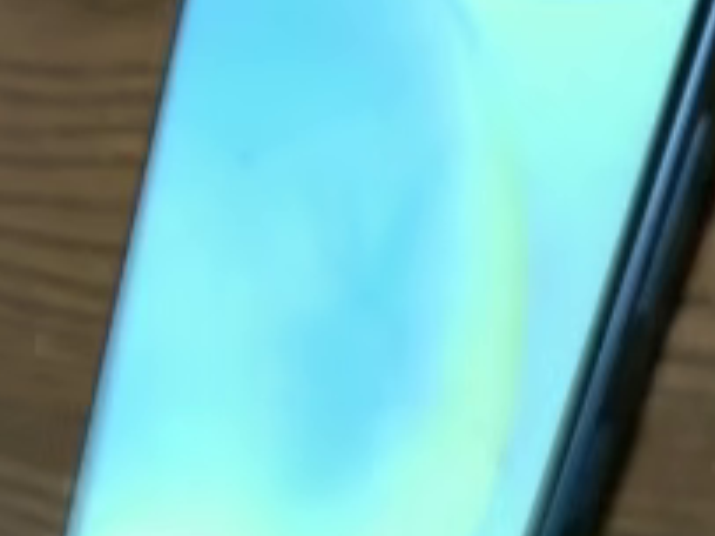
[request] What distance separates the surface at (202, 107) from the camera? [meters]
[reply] I'd say 0.144 meters.
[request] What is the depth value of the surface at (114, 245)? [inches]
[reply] Somewhere near 6.8 inches.
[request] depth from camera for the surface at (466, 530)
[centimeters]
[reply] 11.3 centimeters.
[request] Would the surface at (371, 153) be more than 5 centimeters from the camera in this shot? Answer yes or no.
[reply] yes
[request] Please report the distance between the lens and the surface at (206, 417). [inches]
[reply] That's 5.6 inches.
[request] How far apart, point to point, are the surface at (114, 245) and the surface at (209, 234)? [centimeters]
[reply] Roughly 3.4 centimeters in a straight line.
